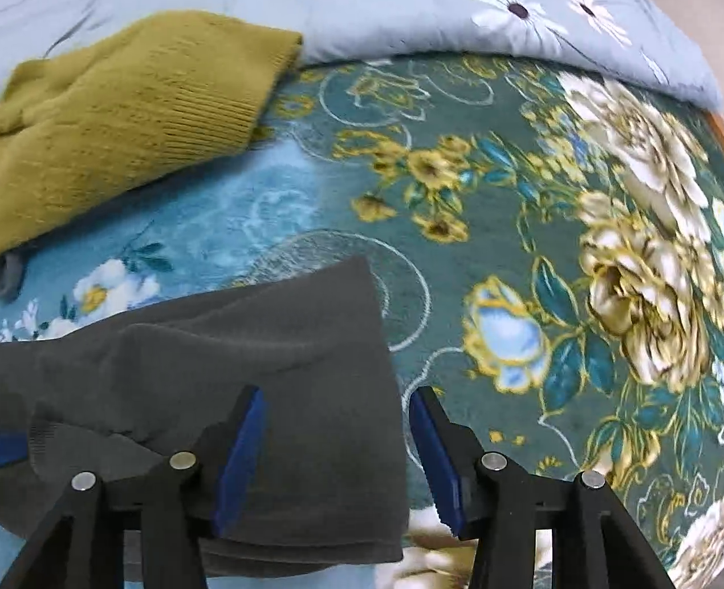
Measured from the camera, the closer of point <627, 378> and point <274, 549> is point <274, 549>.
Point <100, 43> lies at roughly 23.4 centimetres from the camera.
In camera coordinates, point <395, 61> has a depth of 34.6 centimetres.
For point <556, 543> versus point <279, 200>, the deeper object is point <279, 200>.
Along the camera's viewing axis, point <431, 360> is 25.8 centimetres out.
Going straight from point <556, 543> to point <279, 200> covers 29.4 centimetres.
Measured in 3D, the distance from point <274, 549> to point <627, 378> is 33.2 centimetres.
